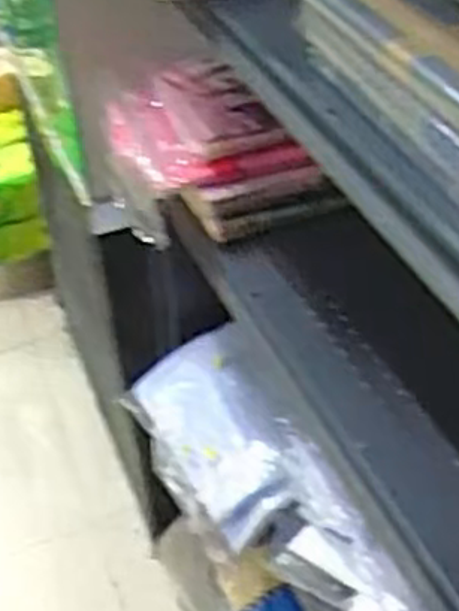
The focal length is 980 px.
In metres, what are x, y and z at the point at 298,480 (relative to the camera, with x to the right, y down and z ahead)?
(0.087, 0.219, 1.261)

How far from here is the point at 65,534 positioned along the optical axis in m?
2.125

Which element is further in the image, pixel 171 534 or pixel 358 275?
pixel 171 534

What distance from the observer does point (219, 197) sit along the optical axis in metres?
1.162

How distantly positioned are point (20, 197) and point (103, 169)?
127.8 cm

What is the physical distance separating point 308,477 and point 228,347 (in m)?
0.333

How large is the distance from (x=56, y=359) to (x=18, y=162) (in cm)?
52.3

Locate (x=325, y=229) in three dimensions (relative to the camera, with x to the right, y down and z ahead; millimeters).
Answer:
(114, -91, 1163)

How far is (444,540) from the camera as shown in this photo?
83.6 cm

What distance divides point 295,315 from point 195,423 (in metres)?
0.397

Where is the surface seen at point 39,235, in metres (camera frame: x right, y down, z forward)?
(-0.492, -0.185, 2.589)

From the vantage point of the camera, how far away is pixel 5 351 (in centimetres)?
269.1

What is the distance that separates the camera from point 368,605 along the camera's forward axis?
1145 millimetres

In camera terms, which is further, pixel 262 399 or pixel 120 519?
pixel 120 519

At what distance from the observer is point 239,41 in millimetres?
827

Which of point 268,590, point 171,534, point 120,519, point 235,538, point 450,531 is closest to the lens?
point 450,531

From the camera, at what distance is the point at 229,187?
1.161m

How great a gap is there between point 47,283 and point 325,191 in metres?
1.573

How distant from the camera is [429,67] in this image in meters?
0.558

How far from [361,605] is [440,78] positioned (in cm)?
75.9

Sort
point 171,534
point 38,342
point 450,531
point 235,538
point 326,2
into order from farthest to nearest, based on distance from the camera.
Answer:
point 38,342 → point 171,534 → point 235,538 → point 450,531 → point 326,2

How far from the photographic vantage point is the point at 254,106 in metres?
1.205

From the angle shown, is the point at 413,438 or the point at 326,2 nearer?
the point at 326,2
